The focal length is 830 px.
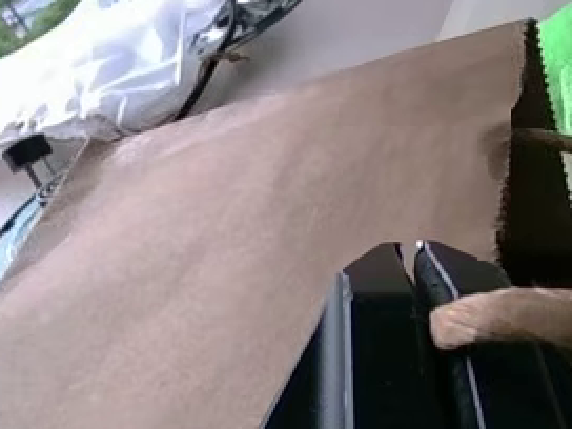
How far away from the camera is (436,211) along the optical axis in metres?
0.16

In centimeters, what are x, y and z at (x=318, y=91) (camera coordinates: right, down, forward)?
(0.9, -3.3, 22.5)

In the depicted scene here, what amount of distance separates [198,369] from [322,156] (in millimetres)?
63

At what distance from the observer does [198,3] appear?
0.56 metres

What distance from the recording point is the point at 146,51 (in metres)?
0.56

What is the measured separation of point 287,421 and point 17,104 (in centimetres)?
58.9

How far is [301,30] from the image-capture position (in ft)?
1.80

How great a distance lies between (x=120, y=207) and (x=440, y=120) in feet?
0.32

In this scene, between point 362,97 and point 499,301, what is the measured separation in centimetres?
14.6

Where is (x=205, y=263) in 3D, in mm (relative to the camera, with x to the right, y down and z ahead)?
(-18, 11, 189)

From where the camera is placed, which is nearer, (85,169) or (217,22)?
(85,169)

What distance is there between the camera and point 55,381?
18.2cm

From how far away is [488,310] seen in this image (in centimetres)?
6.9

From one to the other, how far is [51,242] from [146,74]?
0.32m

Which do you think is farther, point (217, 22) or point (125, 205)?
point (217, 22)

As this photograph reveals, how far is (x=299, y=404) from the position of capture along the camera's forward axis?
0.07m

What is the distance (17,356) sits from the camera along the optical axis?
200 millimetres

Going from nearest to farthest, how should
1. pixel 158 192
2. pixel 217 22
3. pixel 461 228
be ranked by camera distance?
1. pixel 461 228
2. pixel 158 192
3. pixel 217 22

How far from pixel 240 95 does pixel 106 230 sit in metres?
0.31

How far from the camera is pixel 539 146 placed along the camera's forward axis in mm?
178

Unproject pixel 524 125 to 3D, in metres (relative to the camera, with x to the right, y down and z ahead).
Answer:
(0.051, -0.019, 0.177)

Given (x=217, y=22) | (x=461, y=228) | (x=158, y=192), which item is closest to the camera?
(x=461, y=228)

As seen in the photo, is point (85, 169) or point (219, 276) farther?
point (85, 169)
